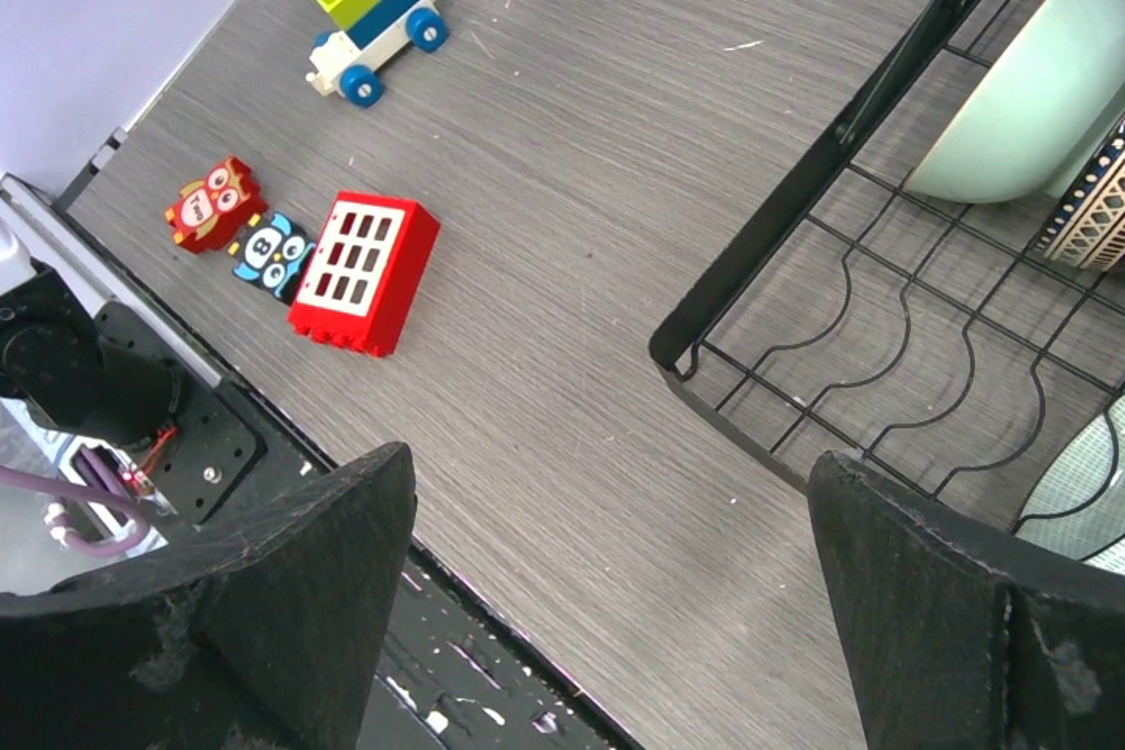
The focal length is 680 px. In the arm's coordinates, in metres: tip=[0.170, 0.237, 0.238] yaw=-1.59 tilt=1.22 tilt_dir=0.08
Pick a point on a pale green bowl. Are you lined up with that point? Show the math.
Pale green bowl: at (1052, 97)
Where the gripper would land if it went straight down: (727, 553)
Offset right in the image ≈ 0.152 m
Offset up in the image ≈ 0.165 m
Image right, in the arm's axes = (cos(yaw), sin(yaw)) = (cos(-1.59), sin(-1.59)) = (-0.019, -1.000)
Image up, in the arm's axes = (-sin(yaw), cos(yaw)) = (1.000, -0.019)
Move = offset right · image right + offset up · image up = 0.152 · (-0.019, -1.000) + 0.165 · (1.000, -0.019) = (0.162, -0.155) m
Goal = tip + move = (0.170, 0.237) + (0.162, -0.155) = (0.332, 0.082) m
Distance to move = √(0.162² + (-0.155)²) = 0.224 m
Lined up (within 0.02 m)? 0.224 ≥ 0.02, so no
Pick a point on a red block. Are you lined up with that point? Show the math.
Red block: at (380, 230)
Where the gripper would land if it went straight down: (727, 553)
Offset right in the image ≈ -0.206 m
Offset up in the image ≈ 0.200 m
Image right, in the arm's axes = (cos(yaw), sin(yaw)) = (cos(-1.59), sin(-1.59)) = (-0.019, -1.000)
Image up, in the arm's axes = (-sin(yaw), cos(yaw)) = (1.000, -0.019)
Move = offset right · image right + offset up · image up = -0.206 · (-0.019, -1.000) + 0.200 · (1.000, -0.019) = (0.204, 0.202) m
Goal = tip + move = (0.170, 0.237) + (0.204, 0.202) = (0.374, 0.439) m
Distance to move = √(0.204² + 0.202²) = 0.287 m
Lined up (within 0.02 m)? 0.287 ≥ 0.02, so no
